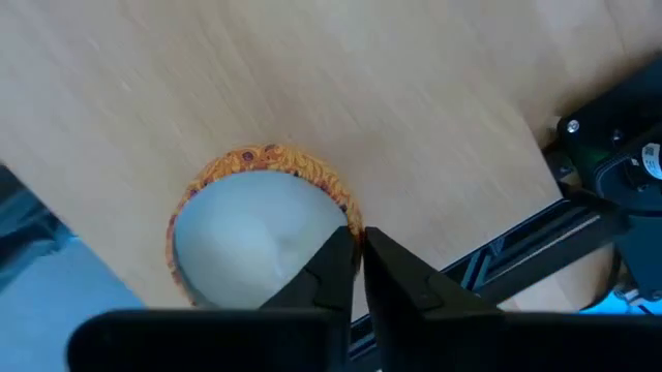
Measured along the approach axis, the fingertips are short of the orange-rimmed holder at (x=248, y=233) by 13 millimeters.
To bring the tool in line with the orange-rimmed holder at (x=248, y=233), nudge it left.
